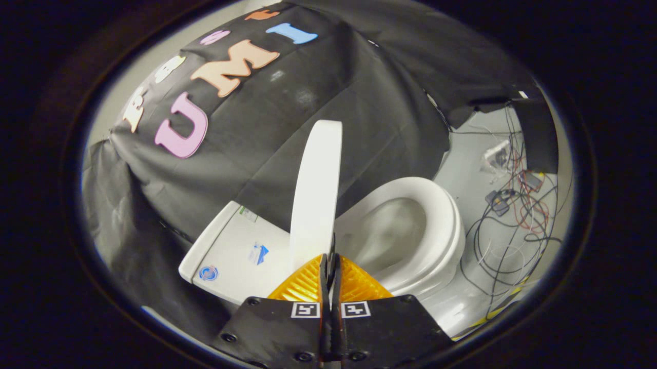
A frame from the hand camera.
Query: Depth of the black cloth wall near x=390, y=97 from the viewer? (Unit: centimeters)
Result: 68.0 cm
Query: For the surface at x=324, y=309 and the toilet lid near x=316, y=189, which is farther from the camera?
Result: the toilet lid near x=316, y=189
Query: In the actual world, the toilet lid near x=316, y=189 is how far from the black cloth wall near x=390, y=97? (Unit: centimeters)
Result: 82.0 cm
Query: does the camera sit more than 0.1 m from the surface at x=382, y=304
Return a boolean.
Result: false
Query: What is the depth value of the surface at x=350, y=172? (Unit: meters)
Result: 0.719 m
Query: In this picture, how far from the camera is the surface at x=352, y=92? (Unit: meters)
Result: 0.646 m
